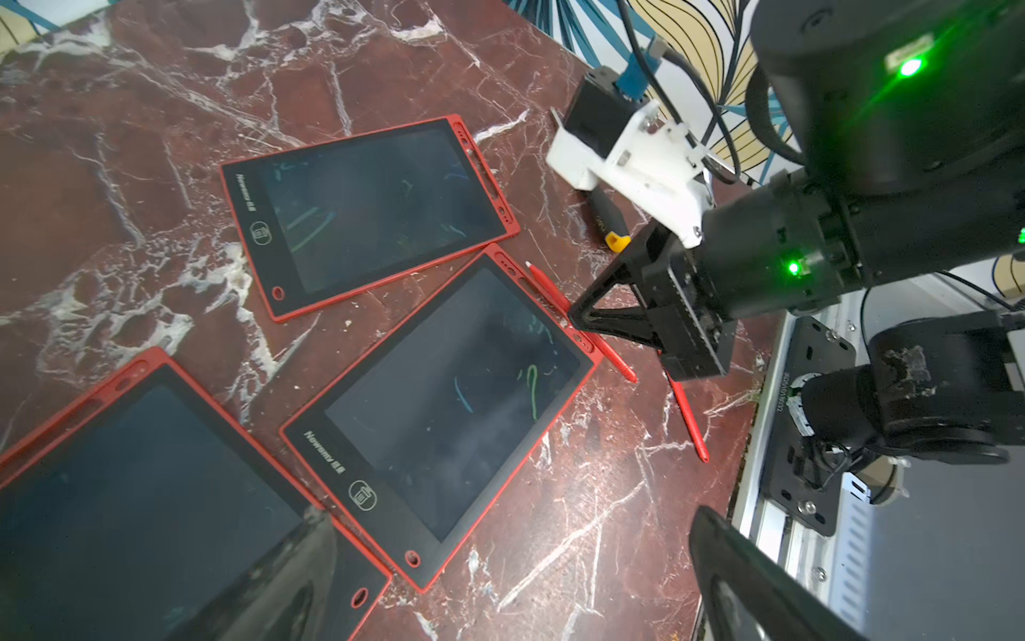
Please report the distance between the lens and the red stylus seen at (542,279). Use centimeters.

34.2cm.

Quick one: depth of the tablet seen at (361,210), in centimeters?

32.0cm.

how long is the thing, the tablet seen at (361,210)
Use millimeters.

225mm.

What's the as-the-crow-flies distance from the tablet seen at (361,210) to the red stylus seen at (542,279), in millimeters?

174mm.

